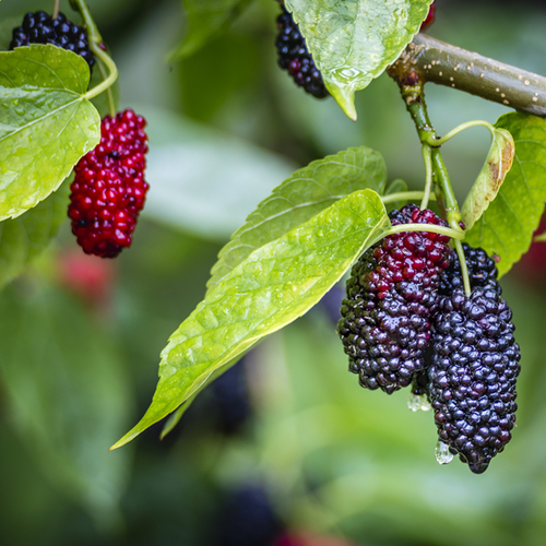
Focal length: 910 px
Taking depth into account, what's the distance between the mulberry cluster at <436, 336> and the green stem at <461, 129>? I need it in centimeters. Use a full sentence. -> From the mulberry cluster at <436, 336> to the green stem at <461, 129> it is 3cm.
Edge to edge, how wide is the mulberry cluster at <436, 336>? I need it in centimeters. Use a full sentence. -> The mulberry cluster at <436, 336> is roughly 2cm across.
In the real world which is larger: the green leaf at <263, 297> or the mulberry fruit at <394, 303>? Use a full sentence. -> Comparing the green leaf at <263, 297> with the mulberry fruit at <394, 303> by longest dimension, the larger is the green leaf.
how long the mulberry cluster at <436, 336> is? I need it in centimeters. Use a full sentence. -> A ruler laid along the mulberry cluster at <436, 336> would read about 4cm.
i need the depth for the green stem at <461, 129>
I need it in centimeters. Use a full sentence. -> The green stem at <461, 129> is at a depth of 13cm.
